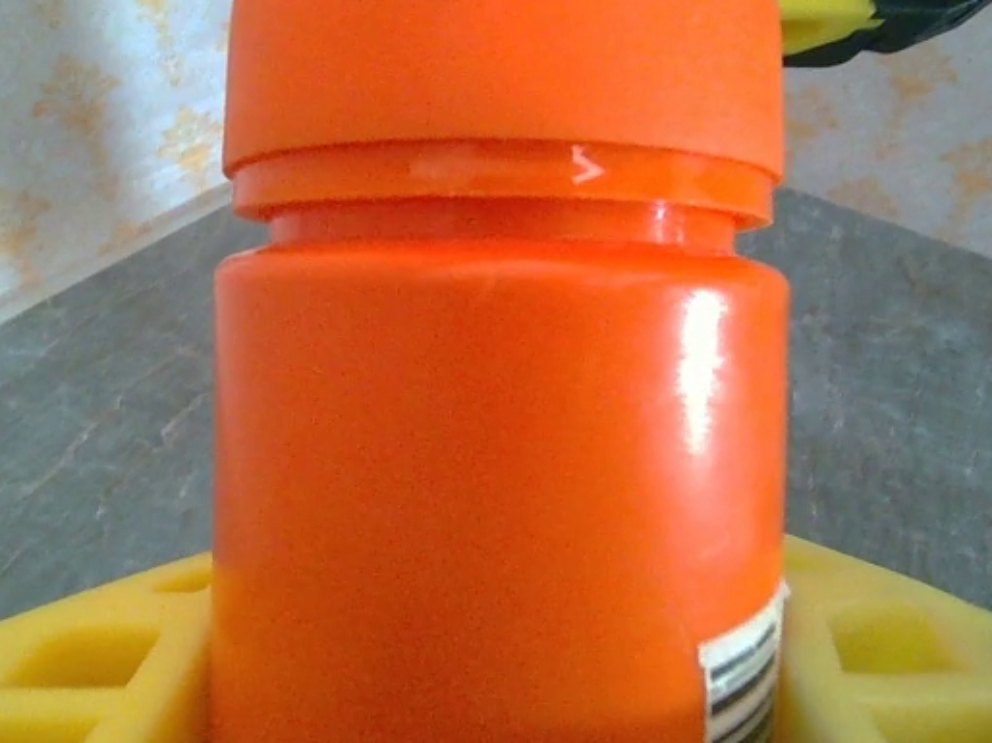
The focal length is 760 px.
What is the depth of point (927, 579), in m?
0.351
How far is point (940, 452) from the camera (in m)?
0.412
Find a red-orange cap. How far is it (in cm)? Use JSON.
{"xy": [450, 26], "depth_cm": 4.8}
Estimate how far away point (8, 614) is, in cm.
32.3
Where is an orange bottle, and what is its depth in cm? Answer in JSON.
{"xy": [502, 344], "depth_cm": 4.8}
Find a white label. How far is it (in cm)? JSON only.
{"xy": [738, 662], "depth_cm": 5.4}
